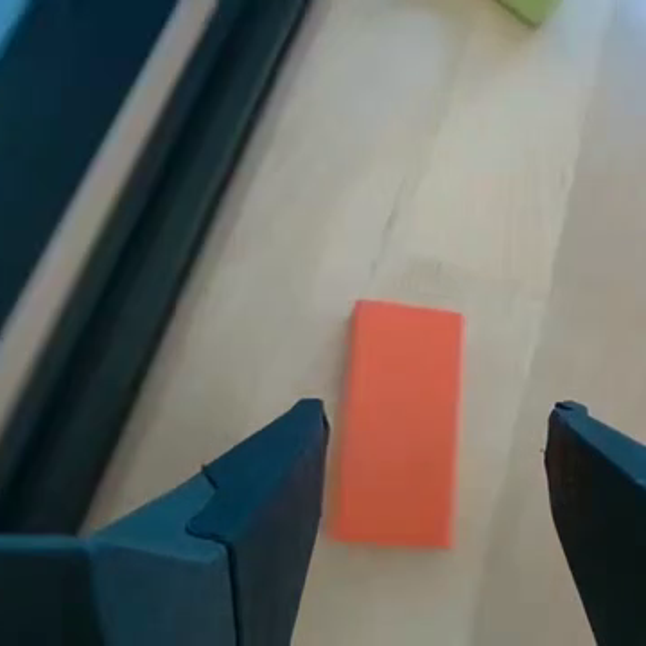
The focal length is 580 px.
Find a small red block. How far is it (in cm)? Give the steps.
Position in the image: (401, 420)
Edge pixels: (390, 545), (404, 305)
Apparent size = √((404 - 390)² + (545 - 305)²) = 240 px
Actual size ≈ 6.2 cm
Depth = focal length × actual size / apparent size = 580 × 6.2 / 240 = 15.0 cm
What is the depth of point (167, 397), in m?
0.15
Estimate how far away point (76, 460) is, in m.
0.14
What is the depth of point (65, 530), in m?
0.13
